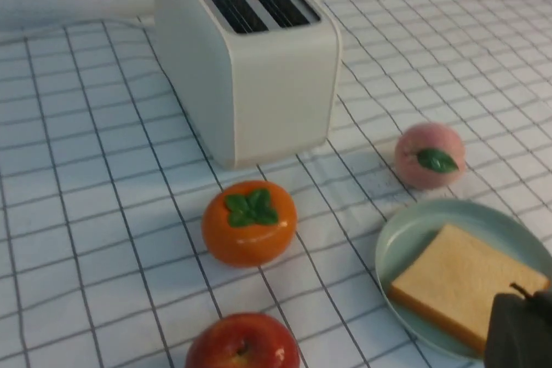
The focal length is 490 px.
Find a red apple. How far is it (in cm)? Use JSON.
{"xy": [242, 360], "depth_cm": 32.6}
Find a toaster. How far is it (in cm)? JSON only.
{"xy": [249, 51], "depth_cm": 41.2}
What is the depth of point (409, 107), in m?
0.64
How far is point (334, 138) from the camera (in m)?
0.58
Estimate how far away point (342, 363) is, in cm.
41.1
